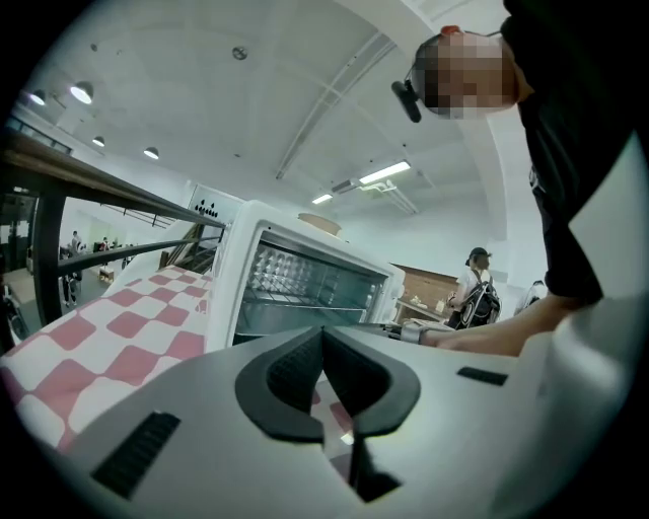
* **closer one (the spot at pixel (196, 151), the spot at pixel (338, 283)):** spot at pixel (338, 283)
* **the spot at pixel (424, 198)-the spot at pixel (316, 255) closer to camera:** spot at pixel (316, 255)
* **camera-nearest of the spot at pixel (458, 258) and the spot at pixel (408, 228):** spot at pixel (458, 258)
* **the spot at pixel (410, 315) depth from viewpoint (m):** 2.85
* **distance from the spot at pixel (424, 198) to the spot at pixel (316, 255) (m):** 4.10
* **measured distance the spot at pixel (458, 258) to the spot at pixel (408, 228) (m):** 1.44
